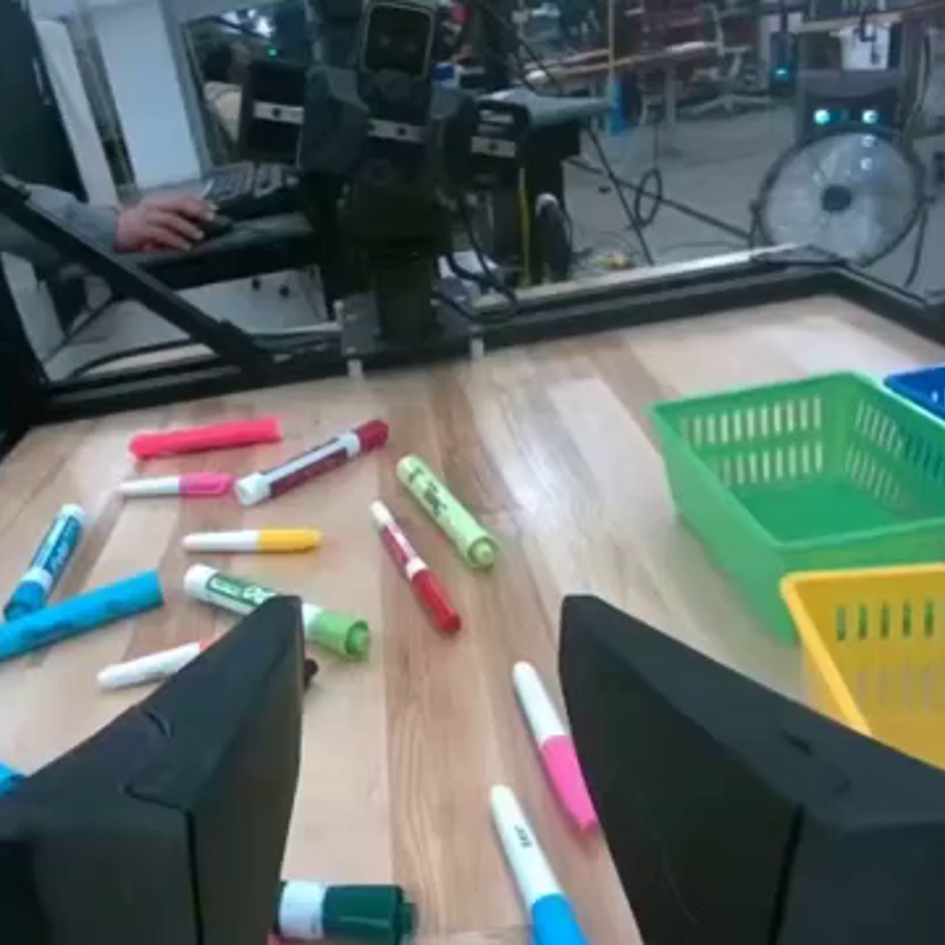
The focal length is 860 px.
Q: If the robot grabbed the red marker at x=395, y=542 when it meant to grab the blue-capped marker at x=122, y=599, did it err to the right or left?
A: Right
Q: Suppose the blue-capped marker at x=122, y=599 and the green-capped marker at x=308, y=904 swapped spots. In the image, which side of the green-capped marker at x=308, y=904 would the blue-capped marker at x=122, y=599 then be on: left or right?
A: Right
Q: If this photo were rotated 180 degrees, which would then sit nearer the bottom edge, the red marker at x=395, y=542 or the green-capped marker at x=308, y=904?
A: The red marker
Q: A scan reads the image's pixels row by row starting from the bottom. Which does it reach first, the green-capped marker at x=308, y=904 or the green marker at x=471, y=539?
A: The green-capped marker
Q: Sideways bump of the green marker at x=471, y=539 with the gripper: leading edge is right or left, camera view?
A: Right
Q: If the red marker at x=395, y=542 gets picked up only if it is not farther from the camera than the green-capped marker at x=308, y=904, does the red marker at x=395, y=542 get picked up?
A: No
